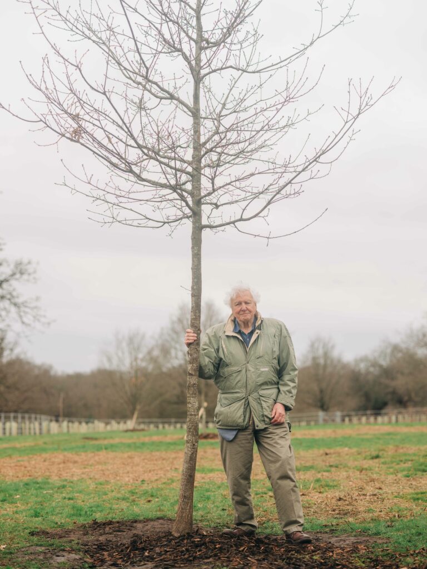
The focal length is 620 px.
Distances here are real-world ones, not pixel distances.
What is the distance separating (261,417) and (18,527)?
305 centimetres

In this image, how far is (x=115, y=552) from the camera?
18.0ft

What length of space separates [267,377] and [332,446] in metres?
13.0

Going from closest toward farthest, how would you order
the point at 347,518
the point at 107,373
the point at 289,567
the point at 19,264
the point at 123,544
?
the point at 289,567 < the point at 123,544 < the point at 347,518 < the point at 19,264 < the point at 107,373

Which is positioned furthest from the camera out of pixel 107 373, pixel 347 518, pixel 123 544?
pixel 107 373

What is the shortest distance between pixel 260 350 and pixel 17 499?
4929 millimetres

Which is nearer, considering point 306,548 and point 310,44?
point 306,548

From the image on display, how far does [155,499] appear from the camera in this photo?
28.8 feet

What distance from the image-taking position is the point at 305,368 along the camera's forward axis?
68.4 metres

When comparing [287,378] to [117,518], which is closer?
[287,378]

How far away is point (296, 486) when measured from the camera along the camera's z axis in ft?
18.9

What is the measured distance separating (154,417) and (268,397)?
52.1 m

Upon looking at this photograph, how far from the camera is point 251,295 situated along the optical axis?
6160mm

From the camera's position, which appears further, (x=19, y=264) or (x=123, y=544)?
(x=19, y=264)

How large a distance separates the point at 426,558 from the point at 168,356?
139 feet

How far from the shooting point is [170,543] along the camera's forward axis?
5594mm

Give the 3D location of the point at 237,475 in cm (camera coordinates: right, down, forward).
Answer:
(23, 182, 592)

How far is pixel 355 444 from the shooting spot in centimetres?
1856

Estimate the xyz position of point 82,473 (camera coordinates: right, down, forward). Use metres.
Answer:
(-2.58, 3.73, 12.27)

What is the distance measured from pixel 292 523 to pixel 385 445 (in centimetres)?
1272

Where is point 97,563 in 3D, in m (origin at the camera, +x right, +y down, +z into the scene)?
(-0.95, 2.28, 5.07)

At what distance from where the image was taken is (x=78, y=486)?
10.3 m

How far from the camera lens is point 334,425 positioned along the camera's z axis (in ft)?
119
